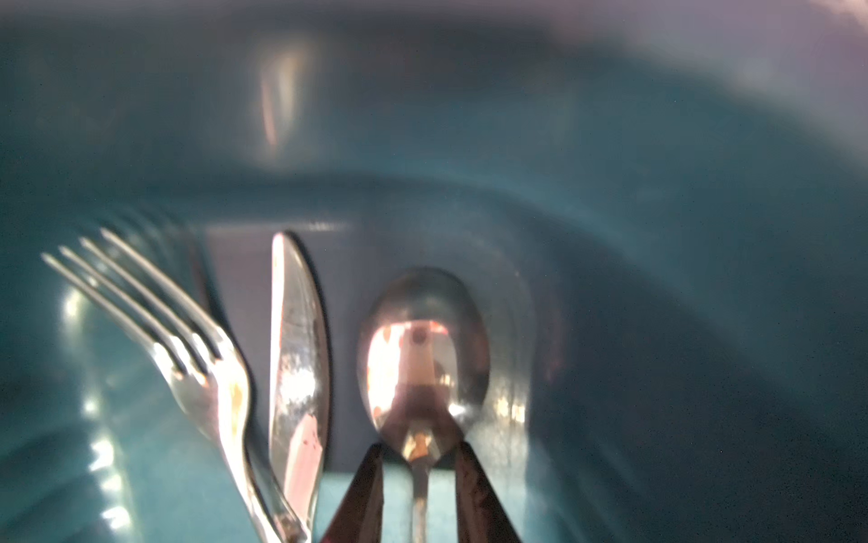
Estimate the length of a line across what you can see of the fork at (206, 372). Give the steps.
True size ≈ 2.3 cm
Opposite edges: (175, 397), (237, 349)
Size in pixels = √((237 − 175)² + (397 − 349)²) = 78 px
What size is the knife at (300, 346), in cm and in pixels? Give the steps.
True size ≈ 7.6 cm
Opposite edges: (297, 515), (302, 253)
Size in pixels = √((302 − 297)² + (515 − 253)²) = 262 px
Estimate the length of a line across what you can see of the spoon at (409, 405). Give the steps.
True size ≈ 3.4 cm
Opposite edges: (365, 405), (481, 405)
Size in pixels = 481 − 365 = 116 px
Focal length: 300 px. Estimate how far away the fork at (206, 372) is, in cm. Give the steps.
Depth = focal length × true size / size in pixels = 300 × 2.3 / 78 = 8.8 cm
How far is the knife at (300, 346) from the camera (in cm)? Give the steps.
Depth = focal length × true size / size in pixels = 300 × 7.6 / 262 = 8.7 cm
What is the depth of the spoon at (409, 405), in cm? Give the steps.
Depth = focal length × true size / size in pixels = 300 × 3.4 / 116 = 8.8 cm
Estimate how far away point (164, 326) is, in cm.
8.2
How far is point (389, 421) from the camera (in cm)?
8.8
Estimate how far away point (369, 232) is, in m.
0.081
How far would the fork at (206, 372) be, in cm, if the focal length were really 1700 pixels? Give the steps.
Depth = focal length × true size / size in pixels = 1700 × 2.3 / 78 = 50.1 cm
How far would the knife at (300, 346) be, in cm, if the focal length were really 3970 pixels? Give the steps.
Depth = focal length × true size / size in pixels = 3970 × 7.6 / 262 = 115.2 cm
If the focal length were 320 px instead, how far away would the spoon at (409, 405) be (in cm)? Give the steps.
Depth = focal length × true size / size in pixels = 320 × 3.4 / 116 = 9.4 cm
